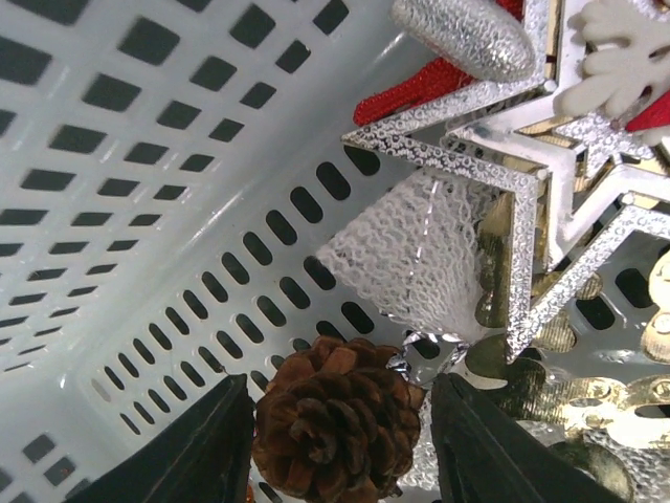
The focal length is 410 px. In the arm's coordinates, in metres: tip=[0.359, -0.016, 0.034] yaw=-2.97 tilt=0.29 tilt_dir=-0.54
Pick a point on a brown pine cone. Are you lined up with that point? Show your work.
Brown pine cone: pixel (338, 424)
Spot straight below the gripper: (342, 395)
Offset right in the picture ≈ 0.001 m
Offset up in the picture ≈ 0.002 m
Picture right, in the arm's axes = (cos(yaw), sin(yaw)) = (cos(-2.97), sin(-2.97)) = (-0.985, -0.171)
Picture up, in the arm's axes = (-sin(yaw), cos(yaw)) = (0.171, -0.985)
Move = offset right × picture right + offset up × picture up = 0.001 × (-0.985, -0.171) + 0.002 × (0.171, -0.985) = (-0.001, -0.002) m
New position = tip + move = (0.359, -0.016) + (-0.001, -0.002) = (0.358, -0.018) m
Length of the move = √((-0.001)² + (-0.002)²) = 0.002 m
Lined up (within 0.02 m)? 0.002 < 0.02, so yes
